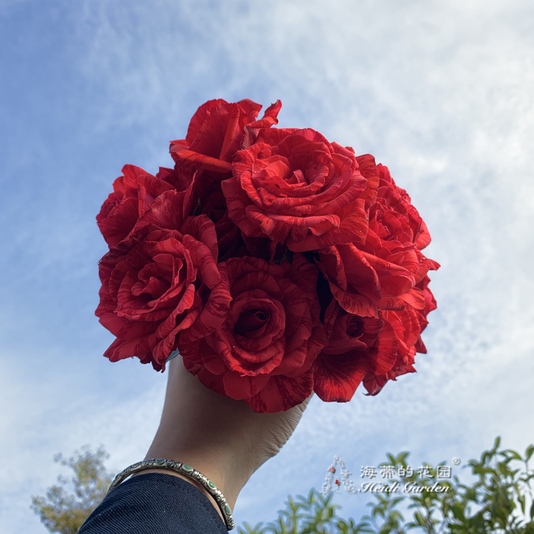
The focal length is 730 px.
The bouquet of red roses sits 43.8 cm from the camera.
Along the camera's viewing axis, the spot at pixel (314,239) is 42.5 cm out.
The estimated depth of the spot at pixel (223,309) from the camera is 41.7 cm.
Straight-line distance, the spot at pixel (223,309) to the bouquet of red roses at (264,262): 4.1 cm.
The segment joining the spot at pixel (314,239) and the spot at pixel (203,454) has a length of 15.2 cm.
